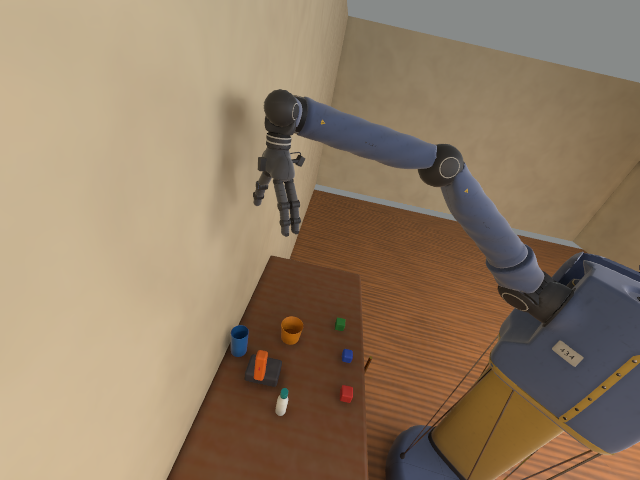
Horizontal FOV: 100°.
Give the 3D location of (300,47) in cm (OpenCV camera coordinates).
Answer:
(-9.3, -91.8, 127.9)

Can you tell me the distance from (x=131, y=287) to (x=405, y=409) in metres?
2.137

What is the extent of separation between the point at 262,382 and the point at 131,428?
0.560 m

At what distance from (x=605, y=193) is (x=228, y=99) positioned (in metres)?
7.013

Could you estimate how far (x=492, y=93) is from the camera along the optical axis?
4.350 meters

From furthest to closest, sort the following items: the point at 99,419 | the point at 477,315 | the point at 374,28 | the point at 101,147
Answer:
the point at 374,28 > the point at 477,315 > the point at 99,419 > the point at 101,147

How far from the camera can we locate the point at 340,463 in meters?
0.886

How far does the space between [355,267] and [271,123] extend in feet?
9.247

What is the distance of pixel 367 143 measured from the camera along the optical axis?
2.269 ft

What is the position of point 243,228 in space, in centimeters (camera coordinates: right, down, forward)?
(-28.4, -4.3, 99.5)

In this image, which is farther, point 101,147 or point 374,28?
point 374,28

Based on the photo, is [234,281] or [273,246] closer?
[234,281]

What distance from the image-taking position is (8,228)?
0.244m

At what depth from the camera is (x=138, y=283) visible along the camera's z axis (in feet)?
1.475

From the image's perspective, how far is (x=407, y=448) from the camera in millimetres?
1575

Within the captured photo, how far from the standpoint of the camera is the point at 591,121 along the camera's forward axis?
173.38 inches

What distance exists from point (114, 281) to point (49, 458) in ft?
0.759

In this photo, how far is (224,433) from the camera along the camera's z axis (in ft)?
2.934

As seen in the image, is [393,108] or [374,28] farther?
[393,108]

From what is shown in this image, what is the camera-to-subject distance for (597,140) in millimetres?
4534

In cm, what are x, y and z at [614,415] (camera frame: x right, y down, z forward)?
(84.3, 50.2, 76.7)

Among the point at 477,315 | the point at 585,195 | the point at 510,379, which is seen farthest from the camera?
the point at 585,195

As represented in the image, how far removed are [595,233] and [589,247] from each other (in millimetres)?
279
